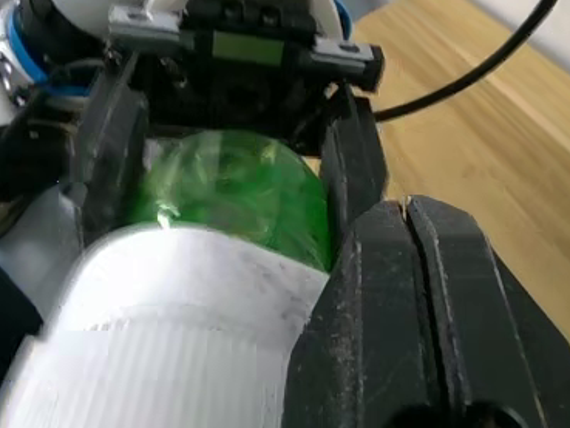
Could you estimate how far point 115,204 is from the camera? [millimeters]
~142mm.
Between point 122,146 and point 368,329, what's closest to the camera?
Point 368,329.
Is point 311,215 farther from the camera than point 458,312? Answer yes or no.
Yes.
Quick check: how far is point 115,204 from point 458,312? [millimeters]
~97mm.
